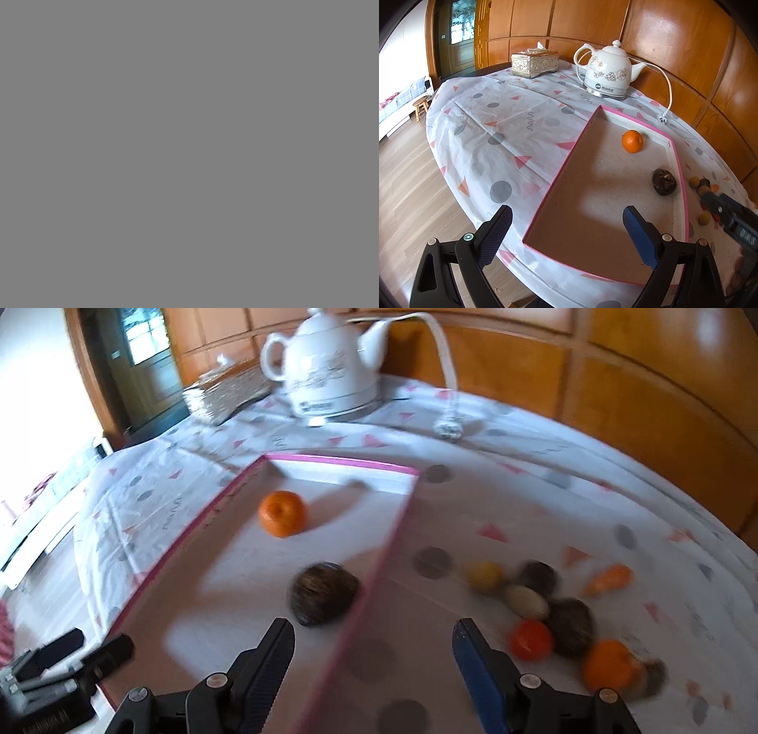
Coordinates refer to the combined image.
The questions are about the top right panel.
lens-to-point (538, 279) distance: 13 centimetres
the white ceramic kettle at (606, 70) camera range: 34 centimetres
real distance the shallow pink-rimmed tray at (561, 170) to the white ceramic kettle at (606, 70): 35 centimetres
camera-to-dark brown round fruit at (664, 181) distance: 18 centimetres
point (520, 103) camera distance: 32 centimetres
